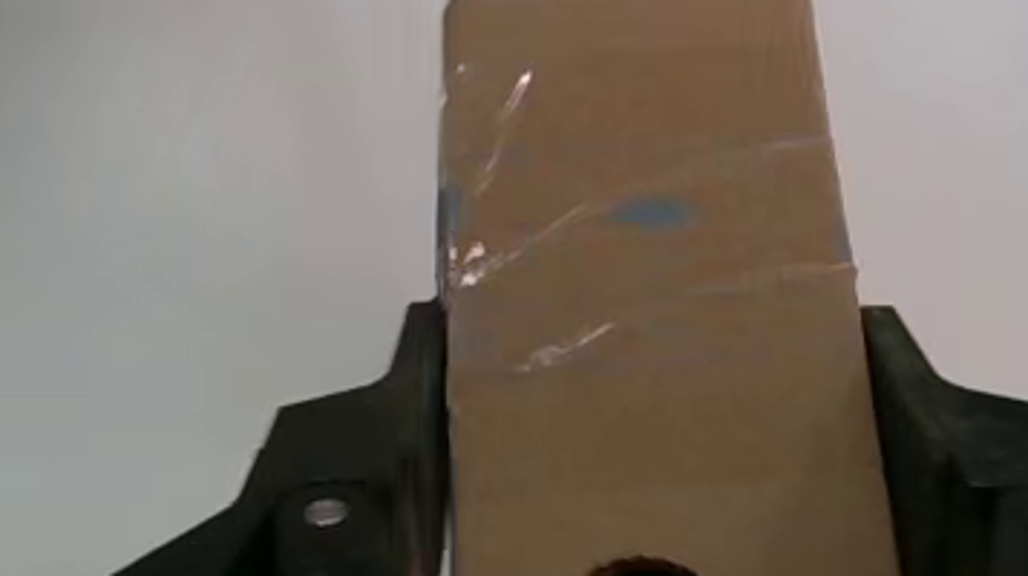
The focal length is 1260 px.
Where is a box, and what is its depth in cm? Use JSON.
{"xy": [652, 352], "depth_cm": 14.9}
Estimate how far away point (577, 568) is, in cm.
13.9
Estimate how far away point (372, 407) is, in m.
0.14
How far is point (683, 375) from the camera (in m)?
0.15
